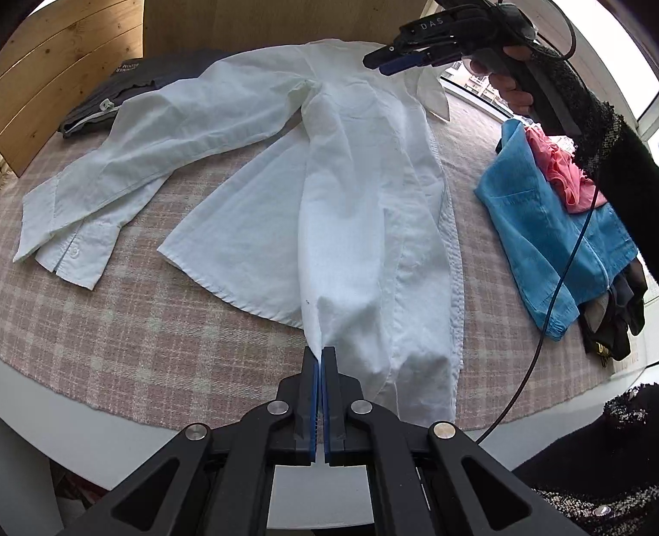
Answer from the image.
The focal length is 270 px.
| camera range to pixel (381,188) (centimetres) | 23.5 |
| camera range to pixel (117,239) (centimetres) | 17.3 |
| camera range to pixel (243,162) (centimetres) | 24.1 |
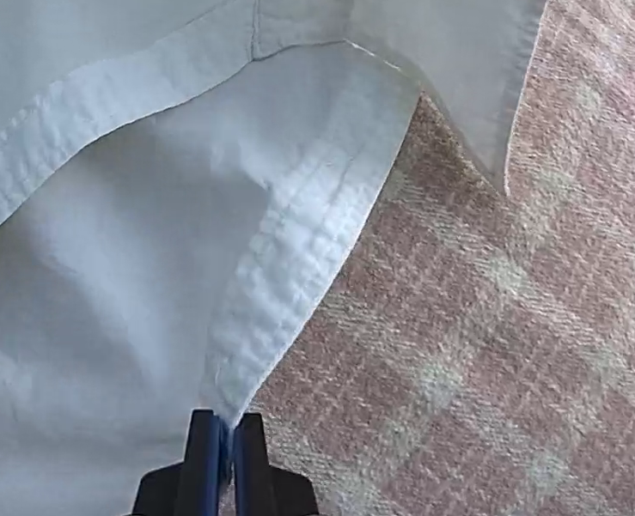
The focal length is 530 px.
| camera range to pixel (236,189) (centimetres) | 13.7 |
| camera range to pixel (192,187) (centimetres) | 13.7 |
| camera range to pixel (241,209) (centimetres) | 13.7 |
